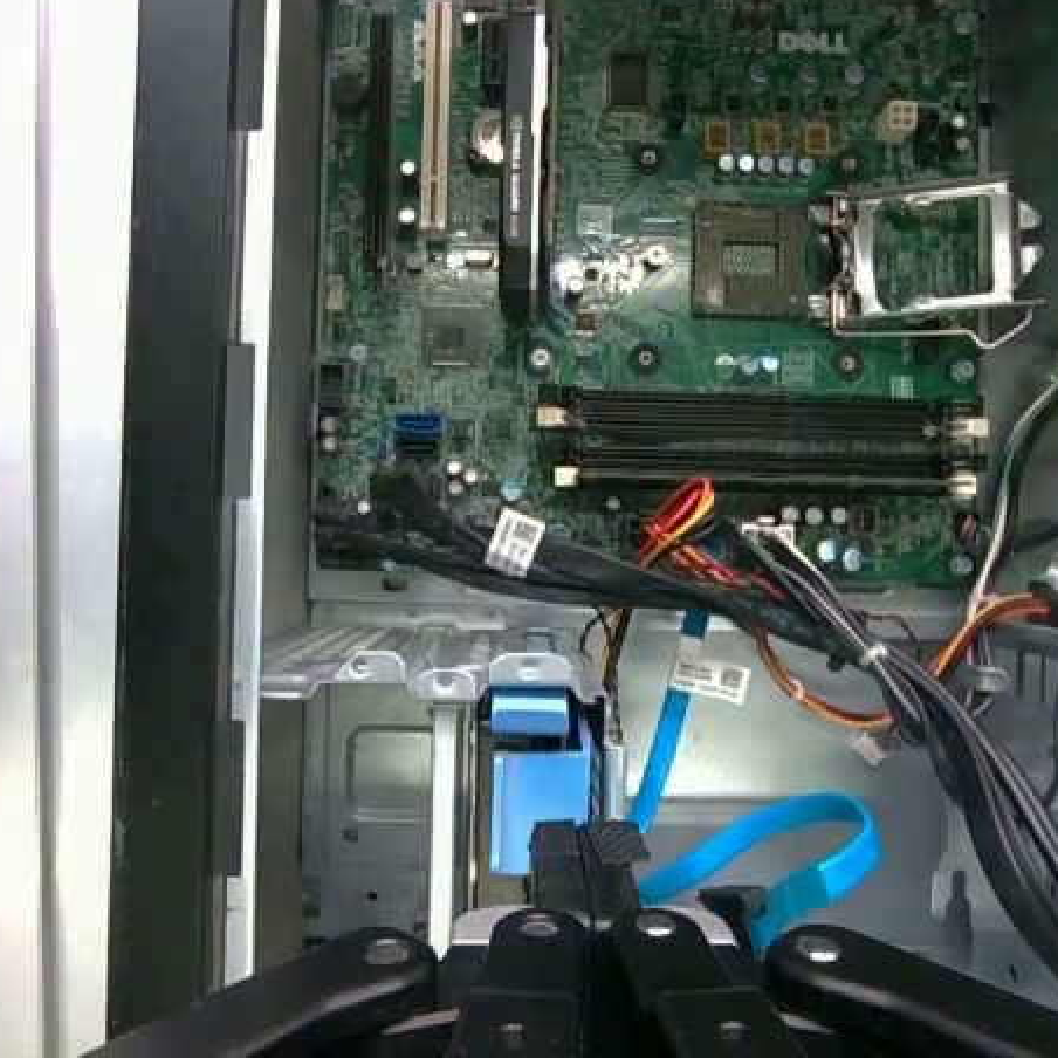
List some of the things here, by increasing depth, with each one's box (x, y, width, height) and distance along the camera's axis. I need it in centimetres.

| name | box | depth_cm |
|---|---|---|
| blue flat cable | [639, 791, 243, 162] | 18.1 |
| blue plastic latch | [489, 688, 82, 52] | 19.4 |
| blue plastic latch | [489, 719, 103, 156] | 19.9 |
| blue flat cable | [627, 611, 82, 225] | 29.1 |
| metal CPU socket bracket | [810, 176, 232, 154] | 34.0 |

